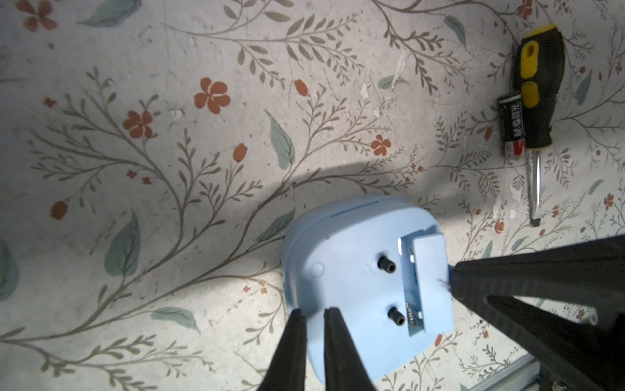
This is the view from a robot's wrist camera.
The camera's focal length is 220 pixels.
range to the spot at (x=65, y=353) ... 10.5 centimeters
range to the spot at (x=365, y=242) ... 10.3 centimeters
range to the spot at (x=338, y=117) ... 13.3 centimeters
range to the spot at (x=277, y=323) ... 13.8 centimeters
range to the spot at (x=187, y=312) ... 12.0 centimeters
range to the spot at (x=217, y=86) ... 11.1 centimeters
